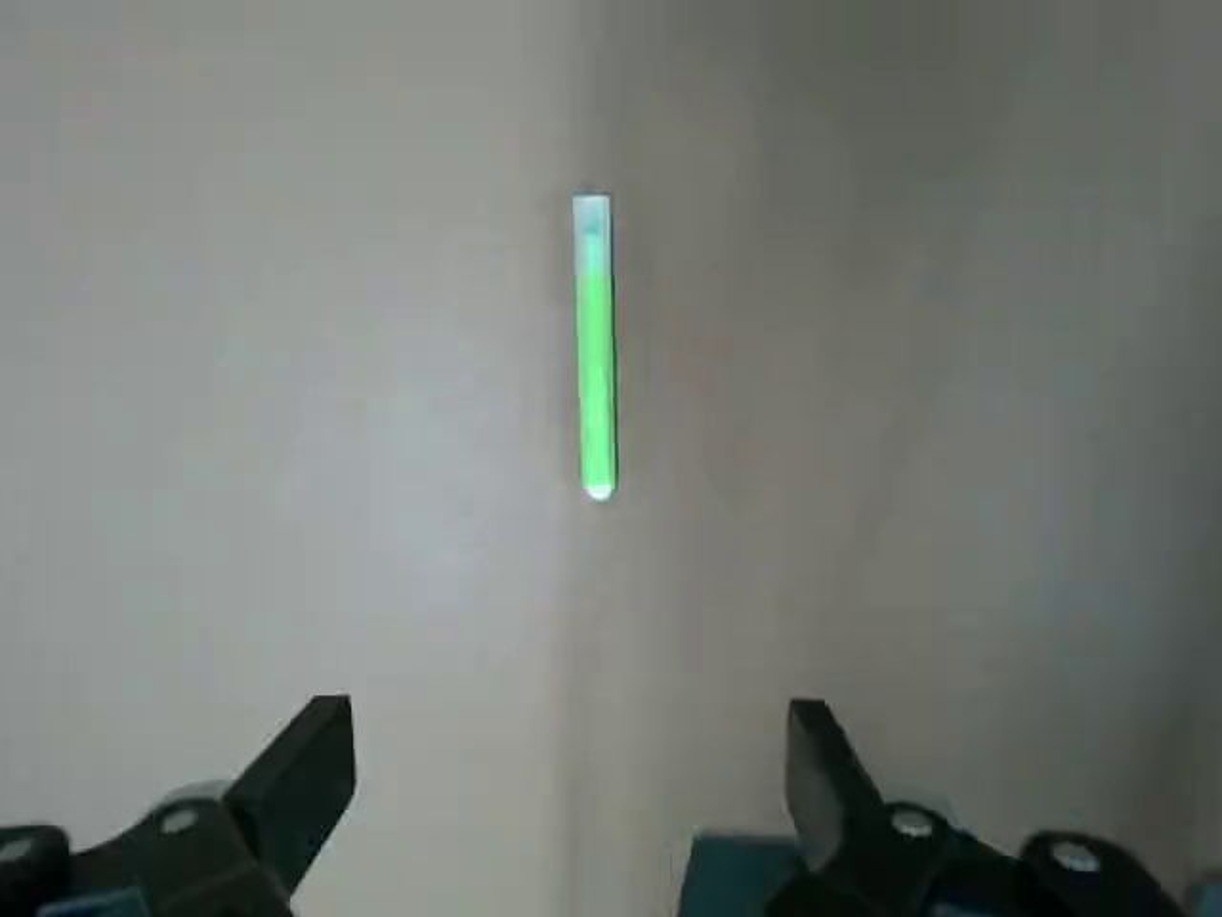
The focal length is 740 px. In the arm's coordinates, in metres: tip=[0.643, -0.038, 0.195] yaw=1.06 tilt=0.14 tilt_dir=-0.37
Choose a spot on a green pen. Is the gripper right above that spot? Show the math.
Green pen: at (592, 209)
Spot straight below the gripper: (594, 465)
Error right in the image ≈ 0.001 m
Error up in the image ≈ 0.113 m
Image right, in the arm's axes = (cos(yaw), sin(yaw)) = (cos(1.06), sin(1.06)) = (0.489, 0.872)
Image up, in the arm's axes = (-sin(yaw), cos(yaw)) = (-0.872, 0.489)
Move = error right * image right + error up * image up = 0.001 * (0.489, 0.872) + 0.113 * (-0.872, 0.489) = (-0.098, 0.056) m
Target = tip + move = (0.643, -0.038) + (-0.098, 0.056) = (0.545, 0.018) m
Length of the move = sqrt((-0.098)^2 + 0.056^2) = 0.113 m
Lined up (within 0.02 m)? 0.113 >= 0.02, so no
